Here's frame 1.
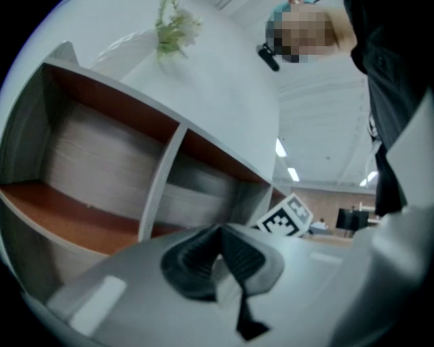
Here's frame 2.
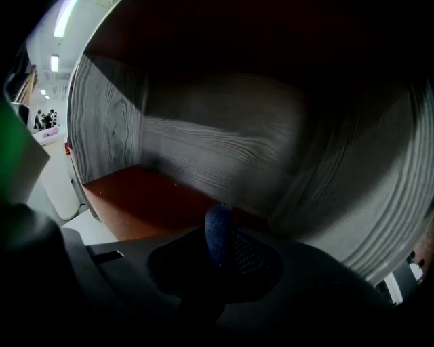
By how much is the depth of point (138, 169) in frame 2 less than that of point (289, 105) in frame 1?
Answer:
117 cm
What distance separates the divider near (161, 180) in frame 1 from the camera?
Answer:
approx. 12 cm
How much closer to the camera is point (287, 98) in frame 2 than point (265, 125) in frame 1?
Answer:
47 cm
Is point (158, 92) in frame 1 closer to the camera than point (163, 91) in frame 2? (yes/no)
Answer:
no
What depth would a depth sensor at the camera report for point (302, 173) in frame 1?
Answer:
approx. 360 cm
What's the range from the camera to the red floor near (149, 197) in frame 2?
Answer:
approx. 14 cm
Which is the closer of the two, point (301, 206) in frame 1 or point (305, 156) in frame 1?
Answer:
point (301, 206) in frame 1
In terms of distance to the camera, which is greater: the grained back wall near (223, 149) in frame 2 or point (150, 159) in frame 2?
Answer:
point (150, 159) in frame 2
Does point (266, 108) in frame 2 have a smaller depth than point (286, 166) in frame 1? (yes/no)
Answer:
yes
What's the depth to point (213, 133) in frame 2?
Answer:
approx. 14 cm
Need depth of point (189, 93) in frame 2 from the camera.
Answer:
approx. 13 cm
